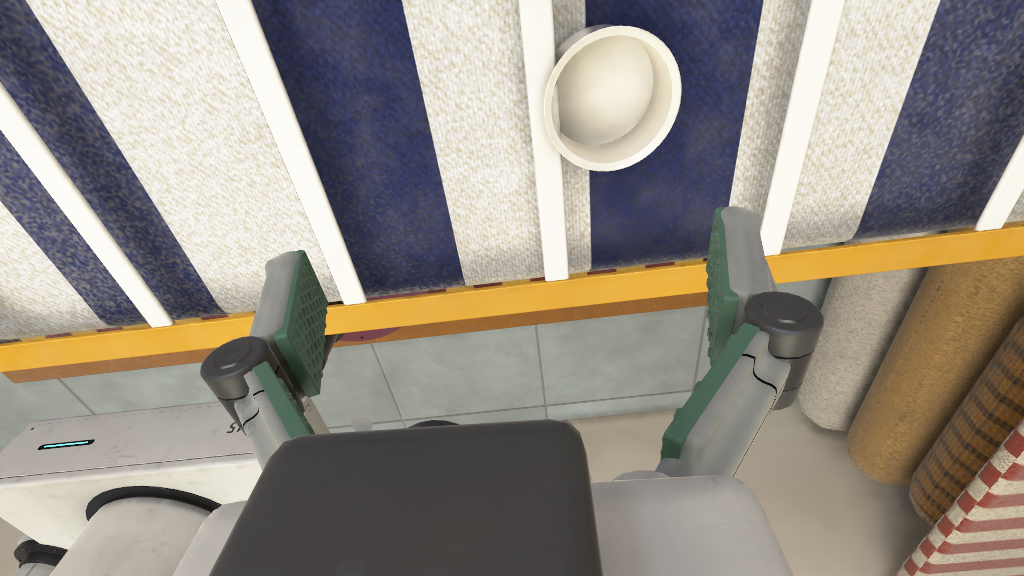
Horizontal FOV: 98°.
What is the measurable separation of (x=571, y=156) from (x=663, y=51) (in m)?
0.10

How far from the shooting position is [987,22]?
0.37 m

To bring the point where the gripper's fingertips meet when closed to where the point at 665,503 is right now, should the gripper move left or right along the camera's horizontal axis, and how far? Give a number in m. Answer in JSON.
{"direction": "right", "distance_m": 0.021}

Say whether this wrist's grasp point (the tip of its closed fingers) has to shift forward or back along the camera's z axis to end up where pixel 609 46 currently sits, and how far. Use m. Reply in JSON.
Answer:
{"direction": "forward", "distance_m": 0.212}

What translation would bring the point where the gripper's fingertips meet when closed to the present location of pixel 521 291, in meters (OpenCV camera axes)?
(0.012, 0.014, 0.296)

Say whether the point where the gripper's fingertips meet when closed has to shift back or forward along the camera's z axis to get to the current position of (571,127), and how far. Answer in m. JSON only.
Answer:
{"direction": "forward", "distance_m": 0.249}

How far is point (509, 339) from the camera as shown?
1.62 metres

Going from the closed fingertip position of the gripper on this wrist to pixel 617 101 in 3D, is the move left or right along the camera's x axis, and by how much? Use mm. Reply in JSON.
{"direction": "right", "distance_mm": 96}

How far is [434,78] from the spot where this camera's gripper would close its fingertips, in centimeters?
29.0

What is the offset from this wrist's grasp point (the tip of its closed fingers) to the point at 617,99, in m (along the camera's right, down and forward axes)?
(0.095, -0.157, 0.236)

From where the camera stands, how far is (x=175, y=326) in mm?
468

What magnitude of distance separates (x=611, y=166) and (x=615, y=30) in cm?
10.0

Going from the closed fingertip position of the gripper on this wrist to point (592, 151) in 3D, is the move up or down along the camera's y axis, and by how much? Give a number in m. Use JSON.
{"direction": "up", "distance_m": 0.112}

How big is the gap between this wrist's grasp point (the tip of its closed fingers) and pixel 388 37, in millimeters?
302

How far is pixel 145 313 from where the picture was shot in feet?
1.51

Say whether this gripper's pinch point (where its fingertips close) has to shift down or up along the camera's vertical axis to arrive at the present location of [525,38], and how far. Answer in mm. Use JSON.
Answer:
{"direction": "up", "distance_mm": 173}

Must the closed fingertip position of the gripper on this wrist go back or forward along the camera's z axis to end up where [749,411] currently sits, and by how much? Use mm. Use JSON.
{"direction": "back", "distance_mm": 70}

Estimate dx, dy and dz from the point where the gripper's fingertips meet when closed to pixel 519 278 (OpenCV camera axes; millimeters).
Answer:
(11, 0, 355)

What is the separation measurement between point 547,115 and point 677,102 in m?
0.10

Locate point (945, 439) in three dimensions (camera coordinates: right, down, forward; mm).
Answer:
(1115, 390, 1142)
